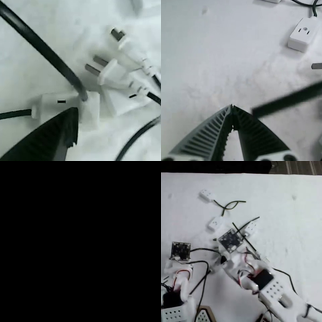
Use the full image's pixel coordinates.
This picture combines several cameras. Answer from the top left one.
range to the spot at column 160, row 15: 24.4 cm
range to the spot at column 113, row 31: 22.7 cm
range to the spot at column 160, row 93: 20.0 cm
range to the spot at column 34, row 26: 24.9 cm
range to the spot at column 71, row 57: 23.5 cm
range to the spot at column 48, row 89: 22.3 cm
